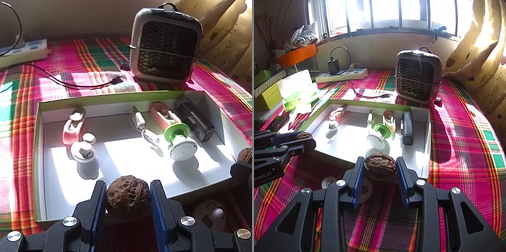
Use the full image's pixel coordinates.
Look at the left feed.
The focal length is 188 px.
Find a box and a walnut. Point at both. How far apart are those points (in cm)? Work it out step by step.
Box: pixel (38, 162), depth ≈ 16.6 cm
Walnut: pixel (128, 196), depth ≈ 10.8 cm
Offset across the image ≈ 8.7 cm
Depth offset = 16.6 - 10.8 = 5.8 cm
Straight-line distance = √(offset across the image² + depth offset²) = √(8.7² + 5.8²) = 10.5 cm
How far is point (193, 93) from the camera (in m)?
0.269
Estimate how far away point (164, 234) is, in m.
0.072
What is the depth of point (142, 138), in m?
0.233
